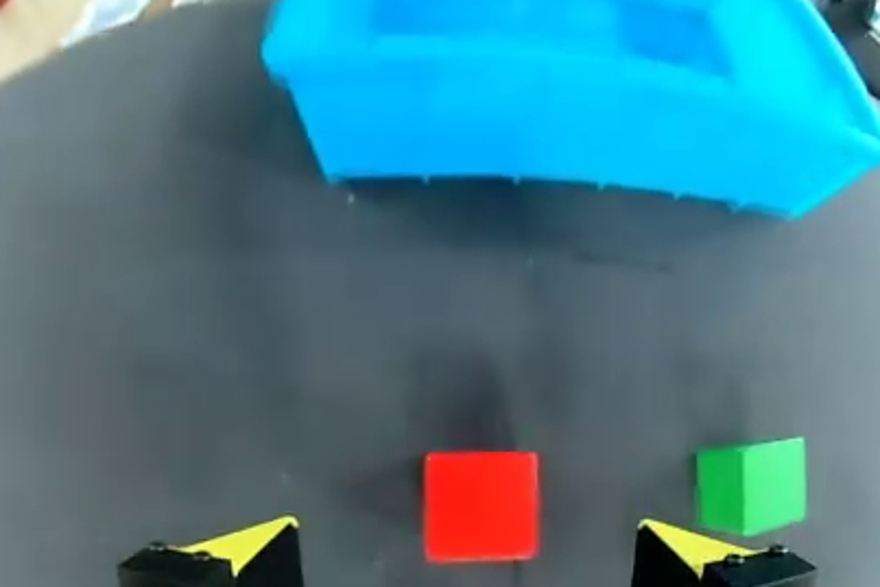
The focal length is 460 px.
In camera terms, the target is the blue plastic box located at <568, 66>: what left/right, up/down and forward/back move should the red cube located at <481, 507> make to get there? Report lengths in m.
0.024 m right / 0.118 m up / 0.011 m back
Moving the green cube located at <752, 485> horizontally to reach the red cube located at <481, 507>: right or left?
left
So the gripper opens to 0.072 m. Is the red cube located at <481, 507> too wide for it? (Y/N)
N
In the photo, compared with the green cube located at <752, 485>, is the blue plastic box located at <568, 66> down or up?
up
